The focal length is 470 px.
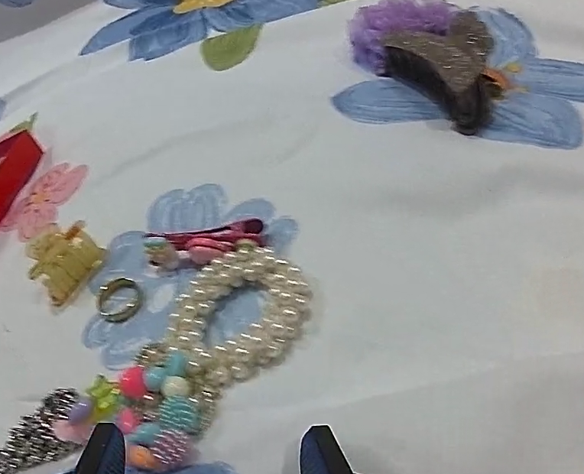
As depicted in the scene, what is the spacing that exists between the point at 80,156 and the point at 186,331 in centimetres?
20.9

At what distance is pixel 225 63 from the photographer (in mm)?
347

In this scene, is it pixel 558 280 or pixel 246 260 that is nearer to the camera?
pixel 558 280

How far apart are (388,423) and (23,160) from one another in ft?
1.139

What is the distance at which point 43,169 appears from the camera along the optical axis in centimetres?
34.4

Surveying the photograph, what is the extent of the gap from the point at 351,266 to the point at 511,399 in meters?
0.085

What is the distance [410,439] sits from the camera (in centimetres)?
13.0

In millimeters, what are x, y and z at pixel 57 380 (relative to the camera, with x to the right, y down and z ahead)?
(-107, 64, 190)

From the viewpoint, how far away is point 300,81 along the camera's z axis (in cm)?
30.6

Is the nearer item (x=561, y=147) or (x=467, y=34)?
(x=561, y=147)

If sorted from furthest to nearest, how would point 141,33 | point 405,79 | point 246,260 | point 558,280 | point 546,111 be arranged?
1. point 141,33
2. point 405,79
3. point 546,111
4. point 246,260
5. point 558,280

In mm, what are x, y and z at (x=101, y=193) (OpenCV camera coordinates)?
(-120, -31, 282)

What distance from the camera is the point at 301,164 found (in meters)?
0.244

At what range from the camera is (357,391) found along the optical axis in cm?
15.1

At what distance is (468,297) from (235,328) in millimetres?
93

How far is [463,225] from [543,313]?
0.174ft

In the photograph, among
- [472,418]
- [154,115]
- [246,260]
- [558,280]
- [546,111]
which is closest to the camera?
[472,418]

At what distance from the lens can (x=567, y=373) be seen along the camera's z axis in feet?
0.421

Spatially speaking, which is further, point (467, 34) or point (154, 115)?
point (154, 115)

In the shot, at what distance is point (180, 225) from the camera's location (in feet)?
0.786

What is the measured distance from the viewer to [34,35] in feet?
1.625

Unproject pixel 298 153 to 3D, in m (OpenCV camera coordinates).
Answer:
(0.004, -0.045, 0.250)

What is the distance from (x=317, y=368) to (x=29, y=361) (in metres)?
0.146
